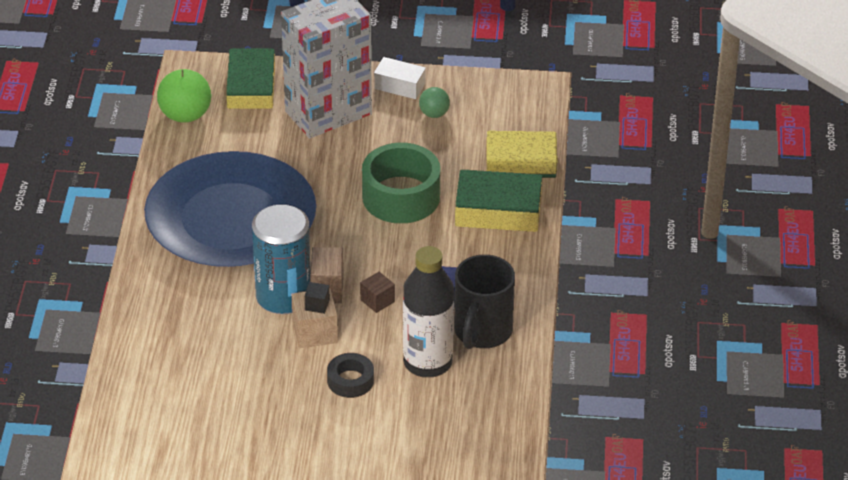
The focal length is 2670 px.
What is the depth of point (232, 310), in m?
3.150
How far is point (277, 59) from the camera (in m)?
3.493
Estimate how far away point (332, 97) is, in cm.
335.4
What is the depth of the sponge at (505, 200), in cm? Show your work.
Real span ≈ 10.2 cm
Endpoints: (456, 197), (540, 203)
Span in the image = √((540 − 456)² + (203 − 197)²) = 84 px
Distance from the camera = focal length × real span / span in the image = 2670 × 10.2 / 84 = 324.2 cm
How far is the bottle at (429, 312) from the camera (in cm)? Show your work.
Real span ≈ 5.7 cm
Endpoints: (403, 312), (453, 312)
Span in the image = 453 − 403 = 50 px
Distance from the camera = focal length × real span / span in the image = 2670 × 5.7 / 50 = 304.4 cm
